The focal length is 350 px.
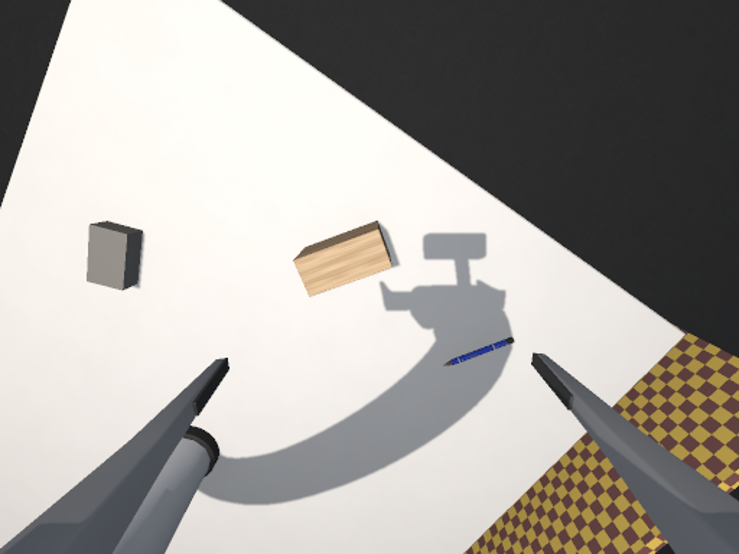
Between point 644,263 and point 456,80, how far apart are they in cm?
95.8

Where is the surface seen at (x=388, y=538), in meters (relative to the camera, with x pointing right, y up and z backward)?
(0.034, -0.451, -0.602)

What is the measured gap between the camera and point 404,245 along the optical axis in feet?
1.49

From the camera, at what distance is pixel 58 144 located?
16.62 inches

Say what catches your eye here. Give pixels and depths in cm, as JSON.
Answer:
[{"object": "pen", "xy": [481, 351], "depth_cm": 48.8}, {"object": "block", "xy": [344, 258], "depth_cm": 38.5}]

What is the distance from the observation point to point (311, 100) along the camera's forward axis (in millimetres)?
405

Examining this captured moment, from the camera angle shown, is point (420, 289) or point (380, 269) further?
point (420, 289)

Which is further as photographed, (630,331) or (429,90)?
(429,90)

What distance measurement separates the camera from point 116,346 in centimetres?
50.0

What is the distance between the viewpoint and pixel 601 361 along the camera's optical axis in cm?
49.9

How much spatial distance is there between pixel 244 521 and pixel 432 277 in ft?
1.72

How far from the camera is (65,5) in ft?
3.55

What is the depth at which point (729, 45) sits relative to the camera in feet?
3.59

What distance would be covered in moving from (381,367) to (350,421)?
10.6 centimetres

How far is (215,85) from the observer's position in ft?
1.32

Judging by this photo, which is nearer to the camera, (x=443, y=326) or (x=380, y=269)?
(x=380, y=269)

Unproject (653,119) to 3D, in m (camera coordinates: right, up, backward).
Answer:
(0.939, 0.523, -1.158)

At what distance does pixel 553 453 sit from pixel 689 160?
1.23 metres
